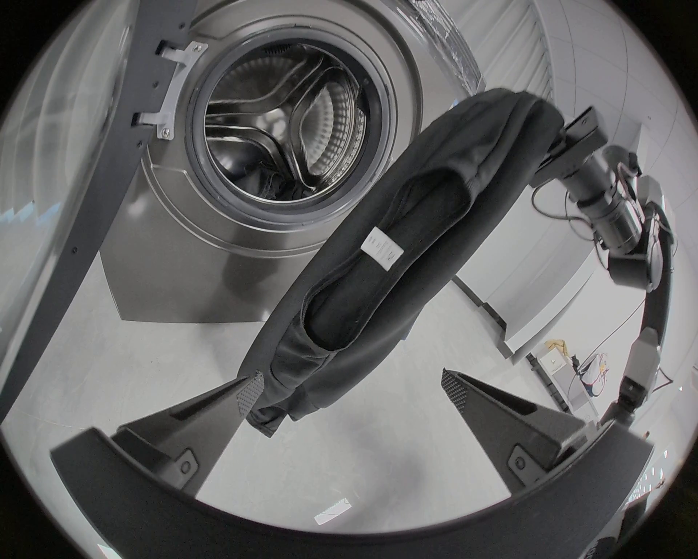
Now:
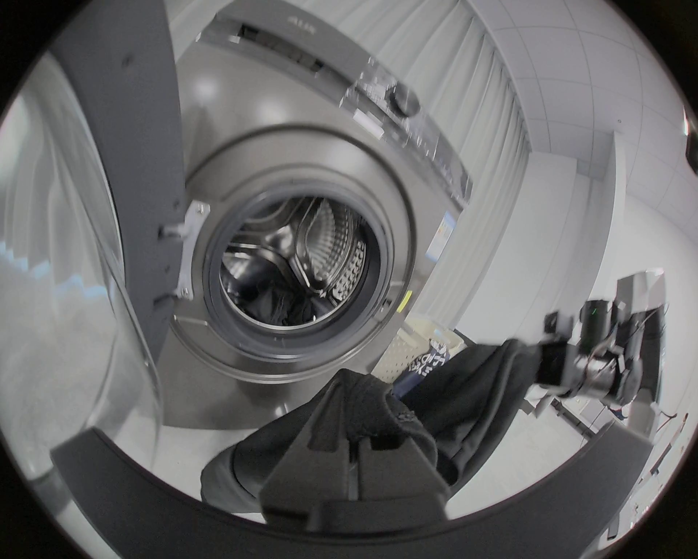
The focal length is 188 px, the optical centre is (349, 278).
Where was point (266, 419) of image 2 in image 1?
[249, 311]
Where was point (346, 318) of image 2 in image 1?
[339, 193]
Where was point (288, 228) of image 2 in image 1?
[282, 113]
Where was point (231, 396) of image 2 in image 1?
[211, 277]
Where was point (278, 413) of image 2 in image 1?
[262, 304]
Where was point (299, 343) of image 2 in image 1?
[286, 213]
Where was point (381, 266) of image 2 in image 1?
[382, 133]
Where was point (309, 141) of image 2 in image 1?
out of view
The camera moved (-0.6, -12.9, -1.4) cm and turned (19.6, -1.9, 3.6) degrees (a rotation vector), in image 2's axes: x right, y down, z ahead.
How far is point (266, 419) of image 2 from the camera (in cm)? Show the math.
Match in image 1: (249, 311)
Lens distortion: too large to triangulate
Depth by eye ≈ 39.4 cm
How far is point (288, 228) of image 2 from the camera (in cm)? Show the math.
Match in image 1: (282, 113)
Lens distortion: too large to triangulate
Depth by eye ≈ 51.3 cm
